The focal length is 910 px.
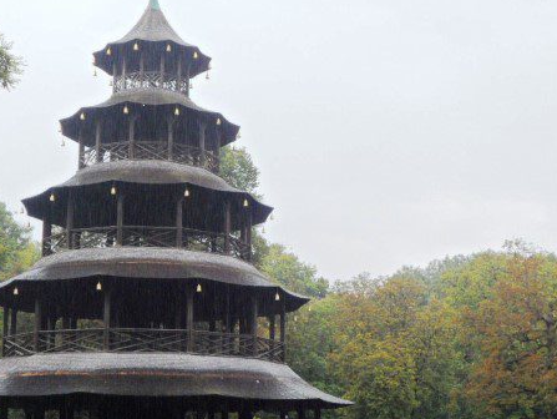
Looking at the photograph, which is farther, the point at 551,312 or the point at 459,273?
the point at 459,273

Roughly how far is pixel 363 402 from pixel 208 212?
1898 cm

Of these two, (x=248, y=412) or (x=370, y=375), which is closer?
(x=248, y=412)

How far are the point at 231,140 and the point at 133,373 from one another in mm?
14730

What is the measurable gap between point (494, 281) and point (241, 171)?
18.4 m

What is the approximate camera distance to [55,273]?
3215cm

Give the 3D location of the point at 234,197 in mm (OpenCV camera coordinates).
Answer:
(-1729, -468, 36220)

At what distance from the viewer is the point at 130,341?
32.8 m

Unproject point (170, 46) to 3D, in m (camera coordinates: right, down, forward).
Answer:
(-4.76, -7.12, 40.22)

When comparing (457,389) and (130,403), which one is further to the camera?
(457,389)

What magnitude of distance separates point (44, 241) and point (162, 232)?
4.84 metres

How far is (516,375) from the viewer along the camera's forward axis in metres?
47.0

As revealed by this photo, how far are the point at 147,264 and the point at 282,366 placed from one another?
22.3 ft

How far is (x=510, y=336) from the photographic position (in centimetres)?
4819

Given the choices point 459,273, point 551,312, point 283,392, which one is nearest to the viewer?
point 283,392

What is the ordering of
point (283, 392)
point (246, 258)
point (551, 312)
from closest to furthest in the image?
point (283, 392)
point (246, 258)
point (551, 312)

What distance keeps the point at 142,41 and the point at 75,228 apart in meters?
8.91

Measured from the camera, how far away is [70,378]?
29.4m

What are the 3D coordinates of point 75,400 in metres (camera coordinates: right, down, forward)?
(-6.78, 6.38, 30.10)

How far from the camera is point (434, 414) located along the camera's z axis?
55005 mm

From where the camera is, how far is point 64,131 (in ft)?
129

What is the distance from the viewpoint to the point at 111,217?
1492 inches

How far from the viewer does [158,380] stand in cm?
2940
